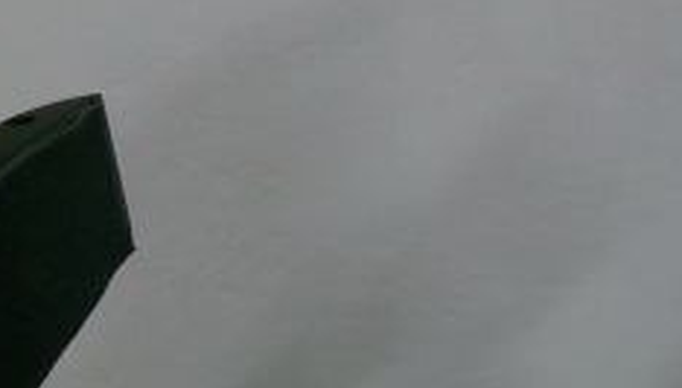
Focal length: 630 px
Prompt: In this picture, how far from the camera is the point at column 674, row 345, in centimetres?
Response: Around 14.8 cm.

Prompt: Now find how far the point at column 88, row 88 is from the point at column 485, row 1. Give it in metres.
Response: Around 0.122 m.

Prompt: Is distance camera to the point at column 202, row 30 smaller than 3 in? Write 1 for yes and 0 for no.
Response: 0

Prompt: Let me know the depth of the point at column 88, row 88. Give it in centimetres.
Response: Around 19.0 cm.

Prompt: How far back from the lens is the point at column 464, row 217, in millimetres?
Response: Around 165 mm.

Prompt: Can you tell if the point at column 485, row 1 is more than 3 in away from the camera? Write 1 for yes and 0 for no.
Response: 1

